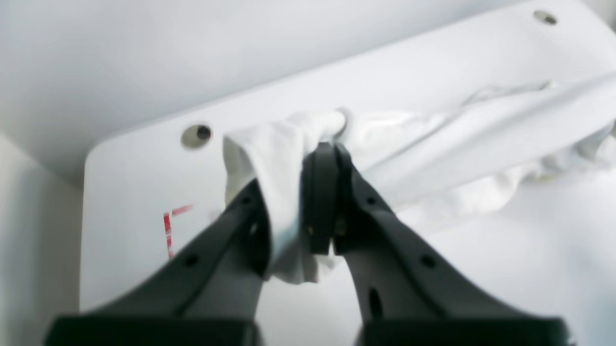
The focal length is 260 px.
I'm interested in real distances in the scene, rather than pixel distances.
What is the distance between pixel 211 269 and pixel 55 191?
2.787 ft

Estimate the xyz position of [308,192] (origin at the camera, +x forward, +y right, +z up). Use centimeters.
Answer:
(10.4, -0.2, -0.7)

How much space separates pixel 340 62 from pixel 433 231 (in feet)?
1.440

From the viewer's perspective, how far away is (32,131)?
0.549 meters

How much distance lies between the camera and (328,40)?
586mm

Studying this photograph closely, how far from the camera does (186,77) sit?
21.85 inches

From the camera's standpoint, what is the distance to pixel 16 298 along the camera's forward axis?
1.615 feet

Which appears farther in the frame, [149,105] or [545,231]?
[149,105]

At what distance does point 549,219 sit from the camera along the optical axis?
398 mm

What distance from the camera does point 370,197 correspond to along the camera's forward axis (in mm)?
93

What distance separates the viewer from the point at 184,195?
1.584ft

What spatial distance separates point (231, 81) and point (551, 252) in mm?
659

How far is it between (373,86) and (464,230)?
0.344 meters

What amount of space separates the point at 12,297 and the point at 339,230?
2.408ft

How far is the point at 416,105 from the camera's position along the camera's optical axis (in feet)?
1.744

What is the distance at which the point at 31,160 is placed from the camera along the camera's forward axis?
600mm

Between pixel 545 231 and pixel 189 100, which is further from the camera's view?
pixel 189 100

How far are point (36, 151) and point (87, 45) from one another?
12.64 inches

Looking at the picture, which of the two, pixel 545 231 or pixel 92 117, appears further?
pixel 92 117

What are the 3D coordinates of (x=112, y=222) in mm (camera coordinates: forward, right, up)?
(465, -359, -84)

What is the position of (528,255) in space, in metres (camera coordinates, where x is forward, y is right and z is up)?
(0.378, 0.315, -0.117)
